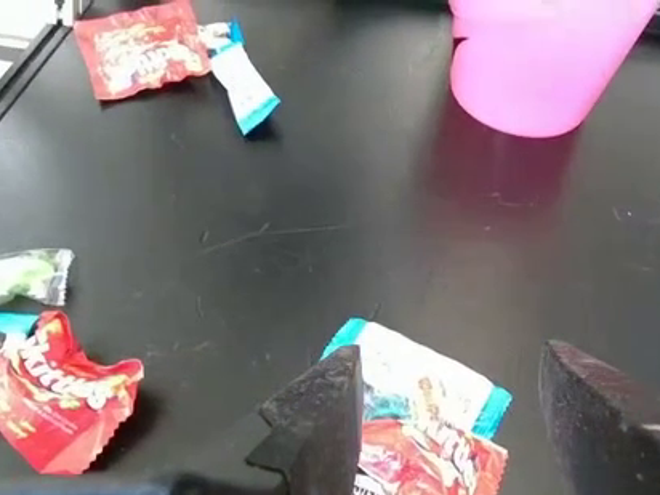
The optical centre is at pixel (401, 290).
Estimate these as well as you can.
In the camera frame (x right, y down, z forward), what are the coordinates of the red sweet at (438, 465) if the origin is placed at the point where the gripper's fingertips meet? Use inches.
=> (0.2, 2.2, 4.1)
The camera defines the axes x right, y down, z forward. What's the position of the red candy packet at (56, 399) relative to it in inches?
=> (-5.8, 1.9, 8.8)
